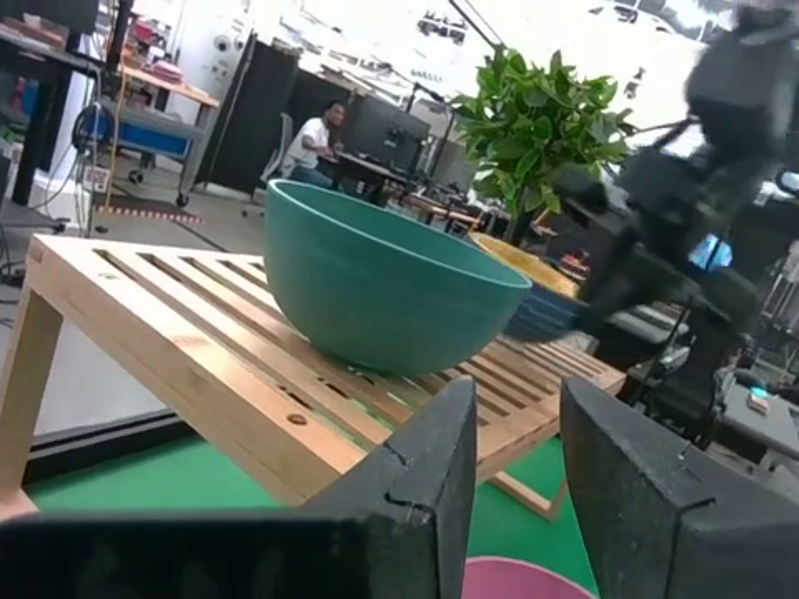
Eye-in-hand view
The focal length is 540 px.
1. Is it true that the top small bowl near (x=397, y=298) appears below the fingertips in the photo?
no
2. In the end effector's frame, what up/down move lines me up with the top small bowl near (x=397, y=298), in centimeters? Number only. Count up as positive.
-2.1
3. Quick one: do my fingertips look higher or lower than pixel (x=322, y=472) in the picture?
higher
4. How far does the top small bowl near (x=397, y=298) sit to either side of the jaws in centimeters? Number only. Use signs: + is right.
-4.2
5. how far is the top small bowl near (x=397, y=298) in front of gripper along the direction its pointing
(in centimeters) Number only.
12.1
